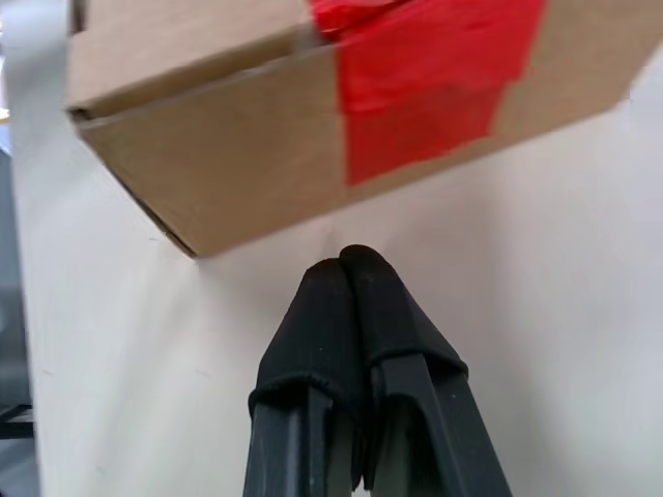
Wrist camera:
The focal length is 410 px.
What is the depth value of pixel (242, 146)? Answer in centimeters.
About 8.7 cm
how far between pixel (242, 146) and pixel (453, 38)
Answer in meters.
About 0.048 m
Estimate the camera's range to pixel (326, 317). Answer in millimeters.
About 67 mm
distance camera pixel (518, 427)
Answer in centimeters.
About 8.7 cm
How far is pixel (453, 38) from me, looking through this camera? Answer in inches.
About 3.2 in
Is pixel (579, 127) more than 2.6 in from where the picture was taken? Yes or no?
Yes
